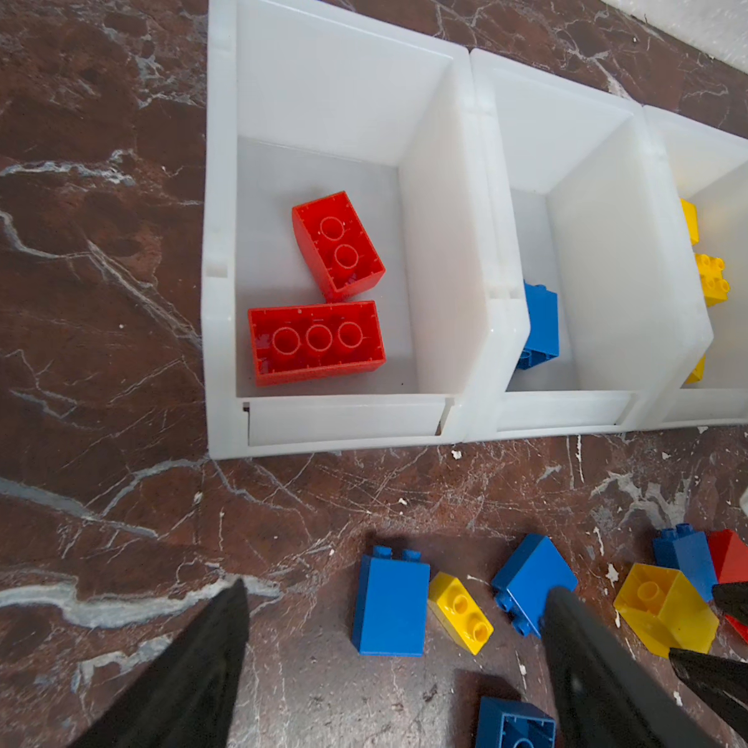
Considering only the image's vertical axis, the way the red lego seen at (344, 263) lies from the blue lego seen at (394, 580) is up.
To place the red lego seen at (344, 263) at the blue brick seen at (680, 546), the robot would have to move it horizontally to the right in the image.
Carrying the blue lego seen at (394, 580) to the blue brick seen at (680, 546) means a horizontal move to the right in the frame.
